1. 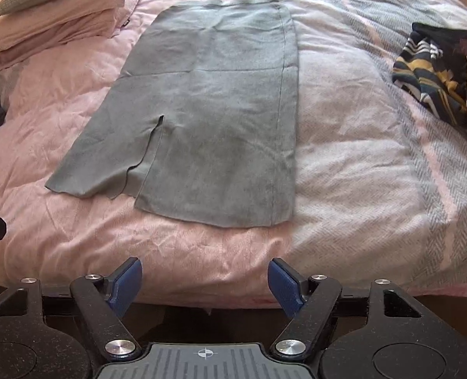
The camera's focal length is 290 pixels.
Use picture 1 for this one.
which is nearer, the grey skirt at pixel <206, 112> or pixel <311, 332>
Pixel <311, 332>

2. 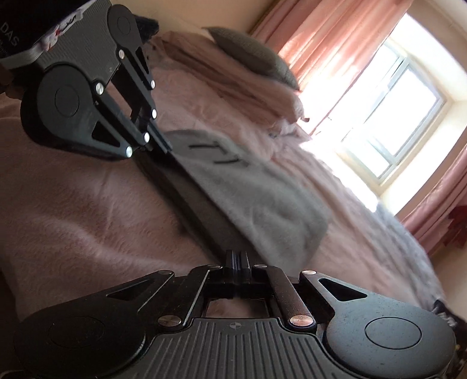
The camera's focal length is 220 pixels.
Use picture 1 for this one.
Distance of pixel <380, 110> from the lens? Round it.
19in

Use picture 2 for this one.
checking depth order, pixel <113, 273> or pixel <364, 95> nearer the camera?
Pixel <113, 273>

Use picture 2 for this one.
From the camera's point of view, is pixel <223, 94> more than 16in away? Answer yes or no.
Yes

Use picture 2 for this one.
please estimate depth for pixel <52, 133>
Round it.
3in

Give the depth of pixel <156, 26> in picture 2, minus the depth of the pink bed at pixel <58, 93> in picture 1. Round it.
-7in

